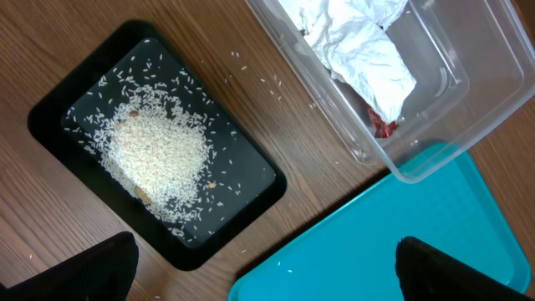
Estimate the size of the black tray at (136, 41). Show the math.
Real size: about 28.4 cm
Edge pixels: (79, 66), (235, 235)
Size in the image = sqrt((235 - 79)^2 + (235 - 66)^2) = 230 px
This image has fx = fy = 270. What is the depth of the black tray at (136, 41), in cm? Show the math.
Distance = focal length * real size / size in the image = 270 * 28.4 / 230 = 33.3 cm
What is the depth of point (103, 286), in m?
0.078
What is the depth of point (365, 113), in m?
0.357
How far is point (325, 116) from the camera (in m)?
0.371
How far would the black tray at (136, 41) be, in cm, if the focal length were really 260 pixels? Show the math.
Distance = focal length * real size / size in the image = 260 * 28.4 / 230 = 32.1 cm
